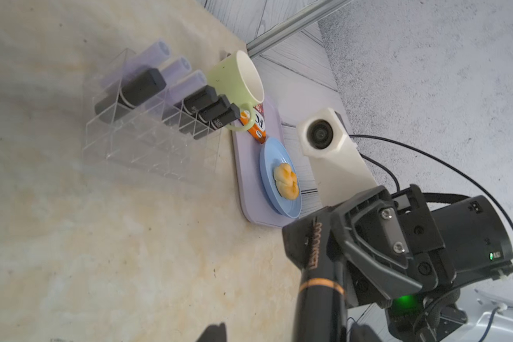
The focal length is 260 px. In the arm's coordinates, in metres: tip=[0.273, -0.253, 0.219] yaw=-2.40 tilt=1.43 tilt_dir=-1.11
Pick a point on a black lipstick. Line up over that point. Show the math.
Black lipstick: pixel (318, 311)
Where the gripper would land: (280, 331)
Error right in the picture ~ 0.001 m
Error up in the picture ~ 0.004 m
Picture right, in the arm's axes = (cos(yaw), sin(yaw)) = (cos(-2.40), sin(-2.40)) = (-0.737, -0.675)
Picture up, in the arm's axes = (-sin(yaw), cos(yaw)) = (0.675, -0.737)
Move = error right * picture right + error up * picture up = 0.001 * (-0.737, -0.675) + 0.004 * (0.675, -0.737) = (0.002, -0.004) m
Goal = tip + move = (0.273, -0.253) + (0.002, -0.004) = (0.275, -0.257) m
Length of the move = sqrt(0.002**2 + (-0.004)**2) = 0.004 m
Lined up before moving (within 0.02 m)? 0.004 < 0.02, so yes
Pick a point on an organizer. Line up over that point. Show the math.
Organizer: pixel (140, 146)
Where the gripper would land: (280, 331)
Error right in the picture ~ 0.000 m
Error up in the picture ~ 0.218 m
Picture right, in the arm's axes = (cos(yaw), sin(yaw)) = (cos(-2.40), sin(-2.40)) = (-0.737, -0.675)
Picture up, in the arm's axes = (-sin(yaw), cos(yaw)) = (0.675, -0.737)
Move = error right * picture right + error up * picture up = 0.000 * (-0.737, -0.675) + 0.218 * (0.675, -0.737) = (0.147, -0.161) m
Goal = tip + move = (0.273, -0.253) + (0.147, -0.161) = (0.420, -0.414) m
Length of the move = sqrt(0.147**2 + (-0.161)**2) = 0.218 m
Lined up before moving (within 0.02 m)? 0.218 >= 0.02, so no
